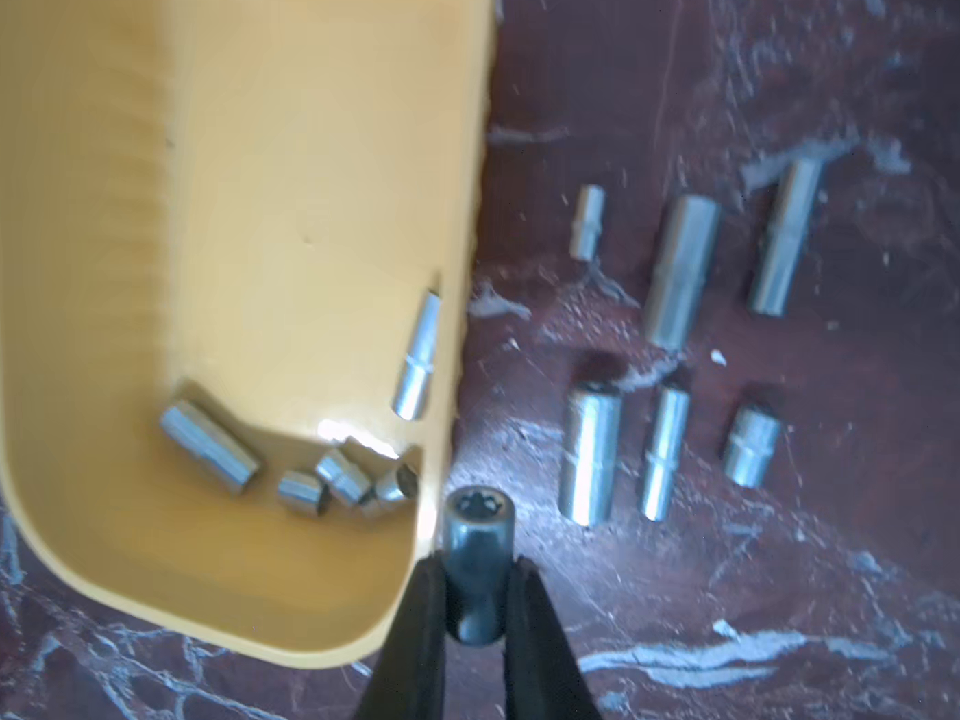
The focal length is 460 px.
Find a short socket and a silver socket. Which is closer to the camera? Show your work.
Short socket: at (338, 471), depth ≈ 19.4 cm
Silver socket: at (695, 214), depth ≈ 15.3 cm
Compare the depths: 15.3 < 19.4
Closer: silver socket
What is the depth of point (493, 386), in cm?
19.1
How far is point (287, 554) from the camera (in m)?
0.184
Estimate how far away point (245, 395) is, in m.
0.213
